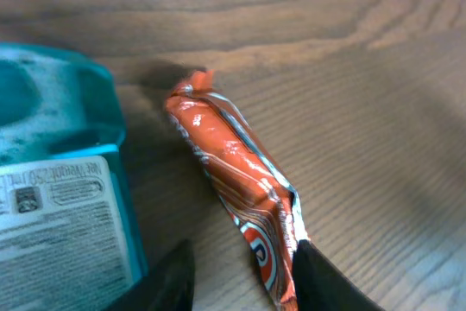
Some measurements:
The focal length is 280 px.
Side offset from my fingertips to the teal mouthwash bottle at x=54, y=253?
For the fingers to line up with the teal mouthwash bottle at x=54, y=253, the hand should shift 4.9 centimetres to the left.

